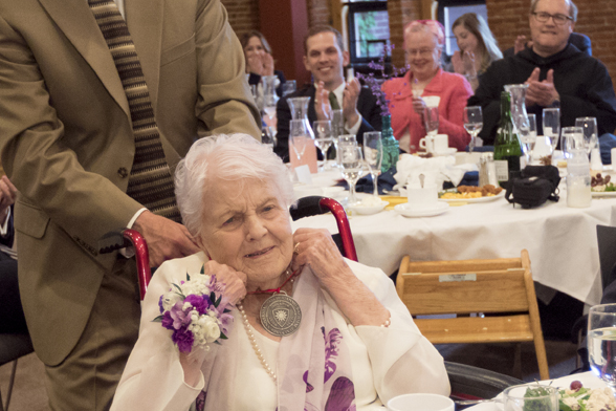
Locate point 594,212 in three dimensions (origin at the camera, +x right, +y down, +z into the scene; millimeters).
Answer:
(1054, 25, 3811)

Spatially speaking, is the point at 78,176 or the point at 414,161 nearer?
the point at 78,176

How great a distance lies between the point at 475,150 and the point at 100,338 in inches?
117

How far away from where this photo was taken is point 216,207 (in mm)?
2130

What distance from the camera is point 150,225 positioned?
2.23 metres

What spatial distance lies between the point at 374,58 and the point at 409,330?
1059 centimetres

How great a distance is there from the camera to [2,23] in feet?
7.63

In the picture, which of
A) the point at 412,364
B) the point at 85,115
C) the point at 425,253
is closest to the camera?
the point at 412,364

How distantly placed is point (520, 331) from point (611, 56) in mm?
7262

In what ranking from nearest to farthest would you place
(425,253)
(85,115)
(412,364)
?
(412,364) < (85,115) < (425,253)

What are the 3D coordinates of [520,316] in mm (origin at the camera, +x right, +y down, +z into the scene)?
(709, 369, 3473)

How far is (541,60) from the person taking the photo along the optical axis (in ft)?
19.6

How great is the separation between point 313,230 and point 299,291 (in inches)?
5.2

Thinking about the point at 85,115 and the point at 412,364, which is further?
the point at 85,115

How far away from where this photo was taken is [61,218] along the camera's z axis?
232 centimetres

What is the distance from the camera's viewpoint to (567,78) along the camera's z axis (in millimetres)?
5871

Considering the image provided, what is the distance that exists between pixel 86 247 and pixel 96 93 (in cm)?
35

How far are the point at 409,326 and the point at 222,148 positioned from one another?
532 mm

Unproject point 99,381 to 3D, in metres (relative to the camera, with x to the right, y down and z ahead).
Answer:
(-0.48, 0.41, 2.42)

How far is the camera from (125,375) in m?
1.97

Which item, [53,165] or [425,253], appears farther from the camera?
[425,253]

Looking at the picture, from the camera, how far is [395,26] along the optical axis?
1221cm

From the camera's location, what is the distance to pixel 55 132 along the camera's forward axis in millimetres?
2336
